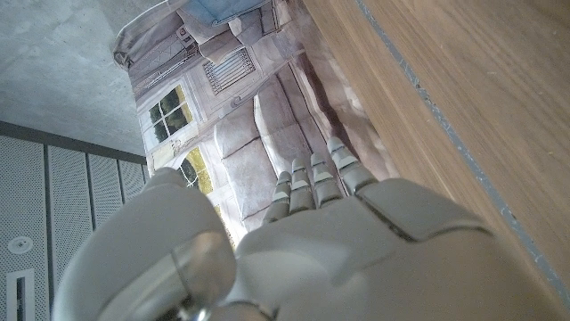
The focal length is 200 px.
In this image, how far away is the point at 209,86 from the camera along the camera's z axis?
787 mm

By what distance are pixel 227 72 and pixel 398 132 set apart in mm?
636

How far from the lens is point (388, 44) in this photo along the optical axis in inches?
13.37

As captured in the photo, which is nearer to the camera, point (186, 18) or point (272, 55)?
point (272, 55)

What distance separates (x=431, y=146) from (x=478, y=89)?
0.145 meters

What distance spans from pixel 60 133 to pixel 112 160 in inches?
11.94

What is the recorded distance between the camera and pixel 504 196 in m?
0.243

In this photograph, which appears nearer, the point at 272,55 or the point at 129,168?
the point at 272,55

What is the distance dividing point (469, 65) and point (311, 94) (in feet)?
1.410

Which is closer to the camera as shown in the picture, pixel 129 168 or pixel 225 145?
pixel 225 145

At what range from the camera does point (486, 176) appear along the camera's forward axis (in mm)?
256

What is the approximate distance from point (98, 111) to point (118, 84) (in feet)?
0.824

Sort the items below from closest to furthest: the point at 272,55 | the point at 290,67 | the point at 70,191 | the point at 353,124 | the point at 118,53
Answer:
1. the point at 353,124
2. the point at 290,67
3. the point at 272,55
4. the point at 118,53
5. the point at 70,191

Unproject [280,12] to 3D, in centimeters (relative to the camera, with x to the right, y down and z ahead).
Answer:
(0.0, -55.0, 77.6)

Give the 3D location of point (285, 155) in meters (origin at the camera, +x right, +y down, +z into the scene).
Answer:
(0.013, -0.027, 0.573)

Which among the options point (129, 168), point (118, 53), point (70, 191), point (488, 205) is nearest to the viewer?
point (488, 205)

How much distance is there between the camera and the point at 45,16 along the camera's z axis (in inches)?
30.04

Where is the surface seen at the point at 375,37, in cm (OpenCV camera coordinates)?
(17.7, -22.1, 37.2)

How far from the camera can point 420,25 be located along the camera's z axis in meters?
0.256

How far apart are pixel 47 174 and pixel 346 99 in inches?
62.16

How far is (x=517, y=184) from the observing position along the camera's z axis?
0.720 ft

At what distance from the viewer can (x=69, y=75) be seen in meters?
0.957

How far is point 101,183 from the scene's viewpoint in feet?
4.311
